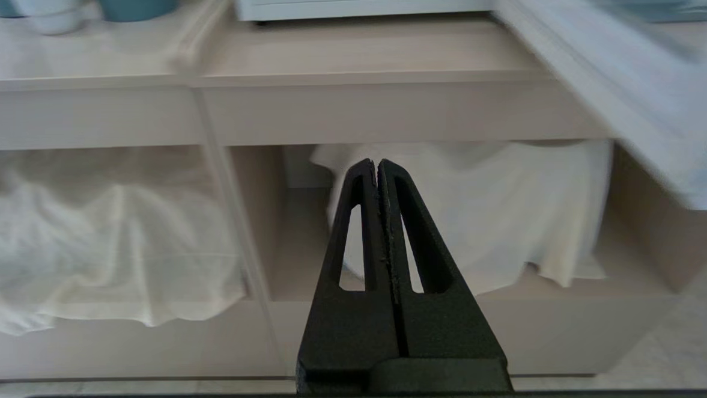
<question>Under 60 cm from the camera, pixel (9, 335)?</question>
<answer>No.</answer>
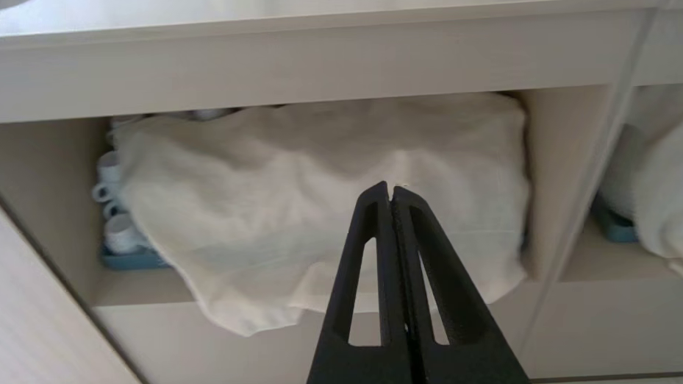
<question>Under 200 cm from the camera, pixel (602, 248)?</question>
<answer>Yes.</answer>
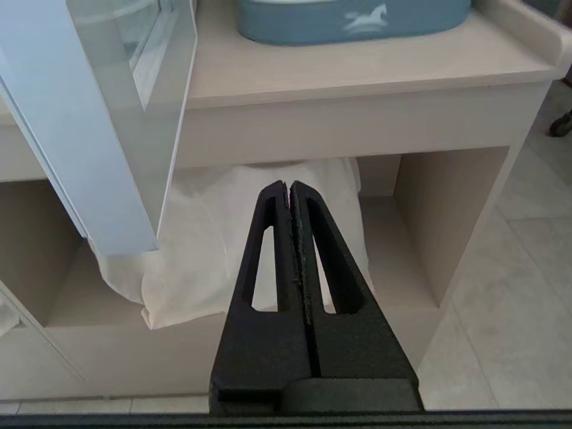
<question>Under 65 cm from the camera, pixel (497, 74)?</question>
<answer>Yes.</answer>
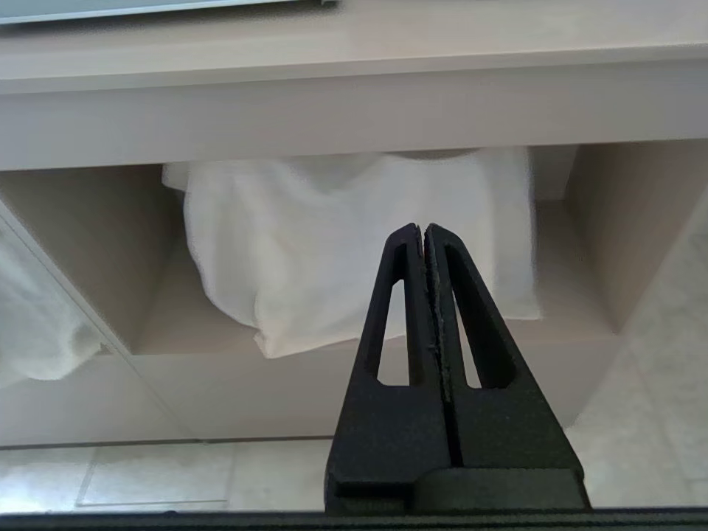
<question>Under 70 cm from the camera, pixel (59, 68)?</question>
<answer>Yes.</answer>
